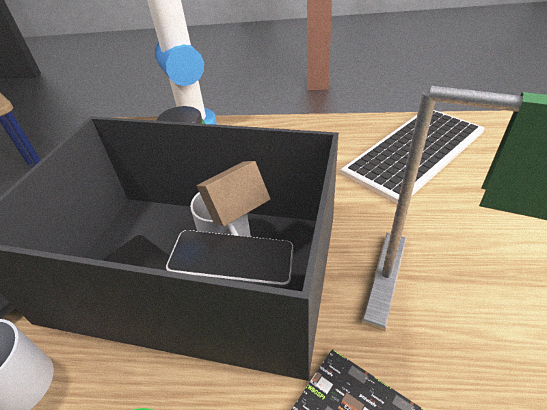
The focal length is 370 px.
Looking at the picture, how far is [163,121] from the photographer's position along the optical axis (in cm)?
54.5

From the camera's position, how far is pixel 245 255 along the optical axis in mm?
455

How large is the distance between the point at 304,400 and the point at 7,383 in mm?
313

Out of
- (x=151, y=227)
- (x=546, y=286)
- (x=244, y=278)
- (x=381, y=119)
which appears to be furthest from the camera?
(x=381, y=119)

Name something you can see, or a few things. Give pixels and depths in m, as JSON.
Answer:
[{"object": "keyboard", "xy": [394, 149], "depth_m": 0.717}, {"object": "phone", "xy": [233, 257], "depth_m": 0.451}, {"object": "box", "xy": [234, 193], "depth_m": 0.480}]

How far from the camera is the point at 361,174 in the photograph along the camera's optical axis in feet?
2.20

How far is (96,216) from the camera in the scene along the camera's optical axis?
60.2 cm

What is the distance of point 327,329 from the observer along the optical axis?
47.2 centimetres

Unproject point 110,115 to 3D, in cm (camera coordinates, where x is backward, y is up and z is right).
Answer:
(-227.8, 55.2, -100.2)

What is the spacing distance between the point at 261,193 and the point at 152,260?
20.3 cm

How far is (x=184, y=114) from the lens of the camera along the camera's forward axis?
0.63 m

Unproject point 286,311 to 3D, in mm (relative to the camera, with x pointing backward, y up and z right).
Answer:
(-334, -96, 12)

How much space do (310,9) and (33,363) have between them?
6.834 ft

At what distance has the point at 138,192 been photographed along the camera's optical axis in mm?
660

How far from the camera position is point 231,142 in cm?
53.8

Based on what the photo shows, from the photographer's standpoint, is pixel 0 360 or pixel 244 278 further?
pixel 0 360

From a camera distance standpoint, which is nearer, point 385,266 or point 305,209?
point 385,266

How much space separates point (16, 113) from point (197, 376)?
2614 millimetres
